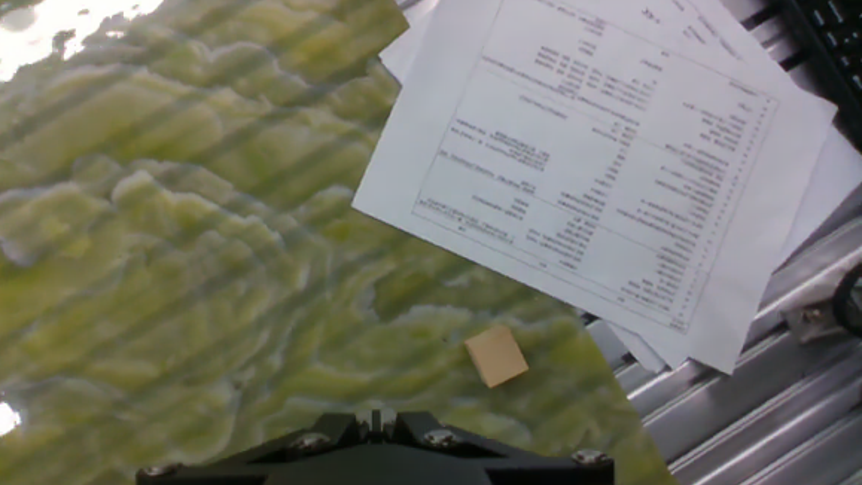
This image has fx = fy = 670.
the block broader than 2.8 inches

No

